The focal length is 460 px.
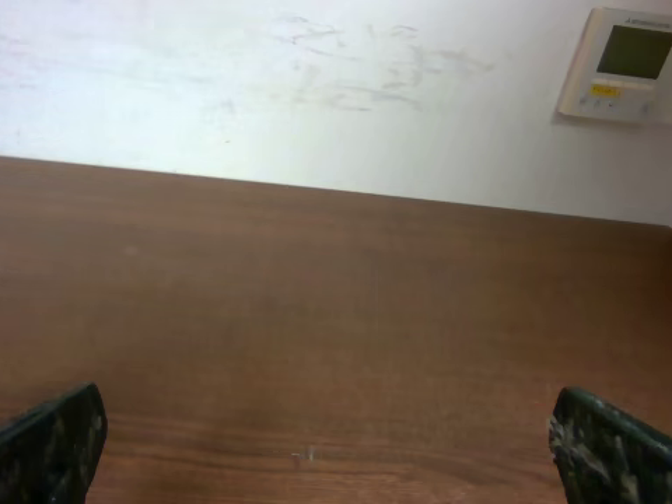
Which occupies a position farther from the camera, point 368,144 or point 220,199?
point 368,144

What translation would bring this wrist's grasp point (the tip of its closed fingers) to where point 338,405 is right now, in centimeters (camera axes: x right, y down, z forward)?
(0.3, 7.0, 21.5)

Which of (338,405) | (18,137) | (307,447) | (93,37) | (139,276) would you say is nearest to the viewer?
(307,447)

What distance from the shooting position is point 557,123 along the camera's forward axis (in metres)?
0.594

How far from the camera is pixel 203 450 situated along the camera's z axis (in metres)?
0.267

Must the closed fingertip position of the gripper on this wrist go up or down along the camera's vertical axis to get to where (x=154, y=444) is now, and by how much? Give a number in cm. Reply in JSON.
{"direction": "down", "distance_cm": 7.9}

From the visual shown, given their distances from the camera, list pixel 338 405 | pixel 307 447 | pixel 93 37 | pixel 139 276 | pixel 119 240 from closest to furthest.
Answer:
pixel 307 447 < pixel 338 405 < pixel 139 276 < pixel 119 240 < pixel 93 37

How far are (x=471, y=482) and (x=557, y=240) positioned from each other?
1.322 ft

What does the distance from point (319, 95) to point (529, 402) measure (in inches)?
16.32

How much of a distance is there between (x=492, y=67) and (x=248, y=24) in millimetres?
297

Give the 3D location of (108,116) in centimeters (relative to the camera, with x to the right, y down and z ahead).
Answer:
(-28.5, -16.9, 56.2)

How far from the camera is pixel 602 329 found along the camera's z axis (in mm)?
427

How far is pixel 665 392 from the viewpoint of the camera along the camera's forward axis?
36.4 centimetres

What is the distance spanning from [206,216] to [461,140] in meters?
0.341

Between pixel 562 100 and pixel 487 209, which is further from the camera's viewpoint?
pixel 487 209

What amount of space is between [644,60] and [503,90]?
6.53 inches

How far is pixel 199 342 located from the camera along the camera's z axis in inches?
13.54

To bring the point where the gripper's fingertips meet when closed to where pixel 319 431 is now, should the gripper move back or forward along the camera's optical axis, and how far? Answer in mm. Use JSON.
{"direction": "forward", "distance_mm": 195}

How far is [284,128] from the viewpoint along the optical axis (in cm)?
58.1

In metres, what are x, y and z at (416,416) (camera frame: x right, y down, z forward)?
(0.055, 0.112, 0.310)

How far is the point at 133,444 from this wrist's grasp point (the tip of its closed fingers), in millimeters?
220

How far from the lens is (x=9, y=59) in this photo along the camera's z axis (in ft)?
1.718

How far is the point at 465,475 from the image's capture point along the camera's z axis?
0.906 ft

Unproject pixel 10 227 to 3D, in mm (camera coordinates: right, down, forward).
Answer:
(-325, -24, 445)

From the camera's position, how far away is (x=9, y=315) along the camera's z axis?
0.341 metres

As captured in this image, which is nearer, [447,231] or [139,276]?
[139,276]

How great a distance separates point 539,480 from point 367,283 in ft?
0.715
